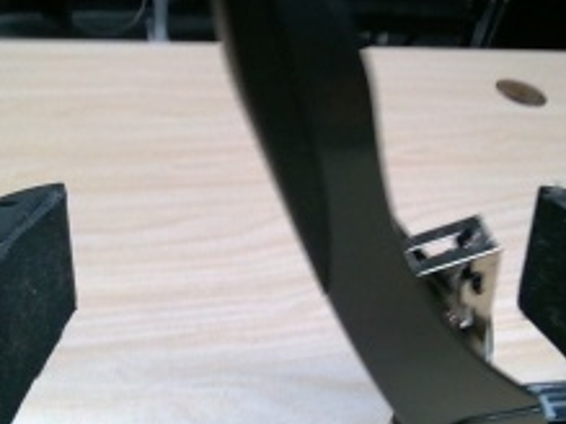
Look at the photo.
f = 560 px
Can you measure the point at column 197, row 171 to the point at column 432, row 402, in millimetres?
245
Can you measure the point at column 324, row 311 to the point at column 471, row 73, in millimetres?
359
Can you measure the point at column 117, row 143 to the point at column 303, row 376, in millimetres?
210
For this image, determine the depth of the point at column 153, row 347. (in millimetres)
275
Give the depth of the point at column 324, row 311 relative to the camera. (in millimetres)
311
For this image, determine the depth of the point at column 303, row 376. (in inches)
11.0
